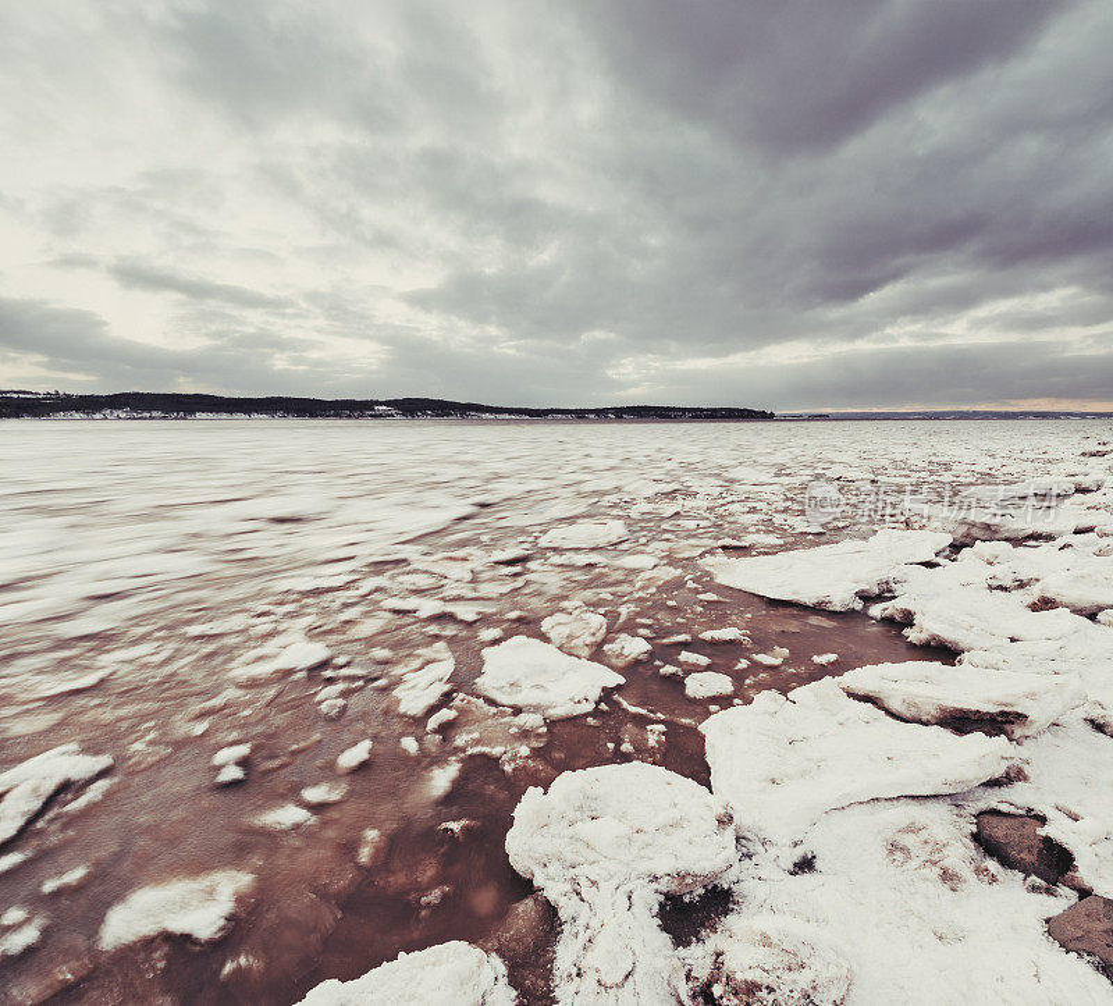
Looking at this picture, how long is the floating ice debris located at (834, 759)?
I'd put the floating ice debris located at (834, 759) at 1.35 m.
